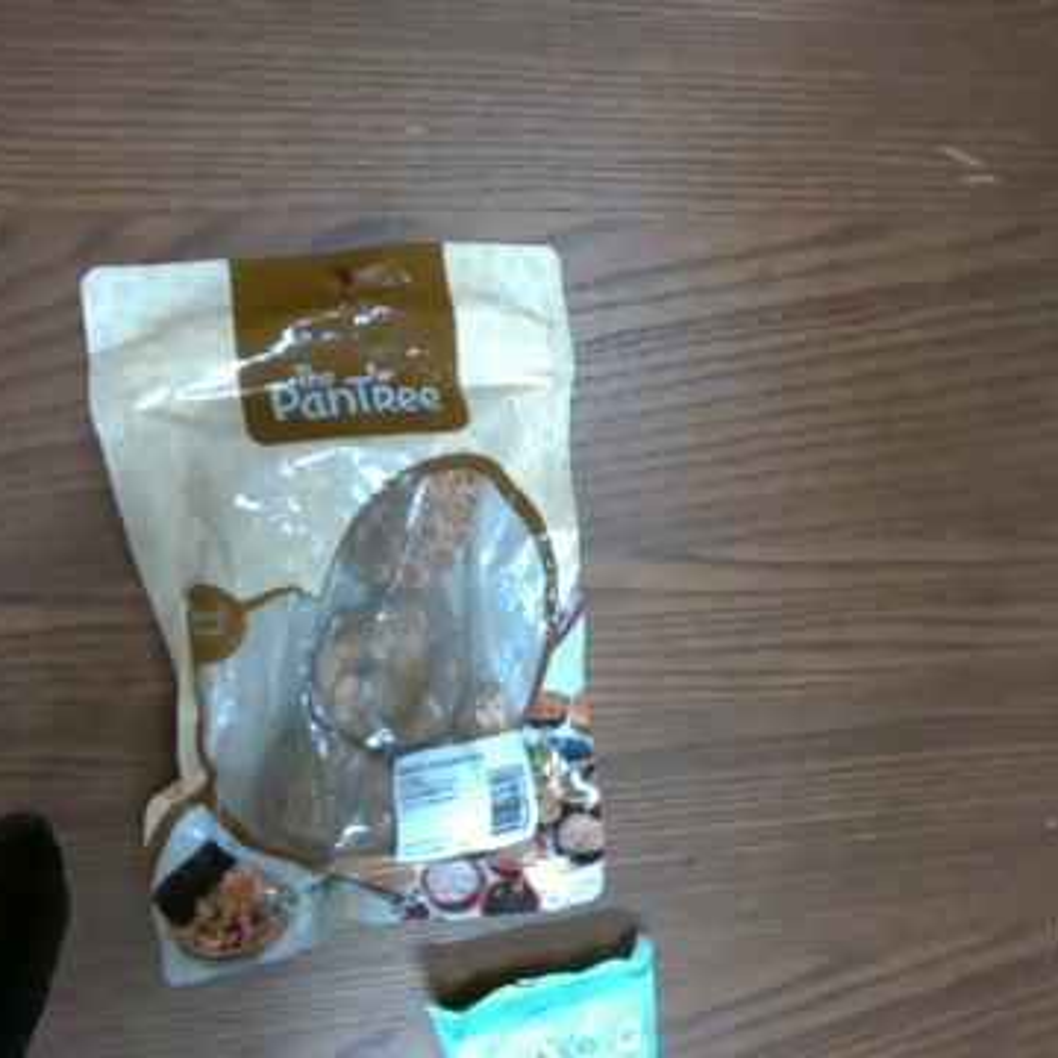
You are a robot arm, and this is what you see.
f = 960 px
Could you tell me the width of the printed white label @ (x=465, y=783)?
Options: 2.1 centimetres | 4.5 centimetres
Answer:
4.5 centimetres
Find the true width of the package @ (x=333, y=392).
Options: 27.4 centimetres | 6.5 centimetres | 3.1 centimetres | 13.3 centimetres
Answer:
13.3 centimetres
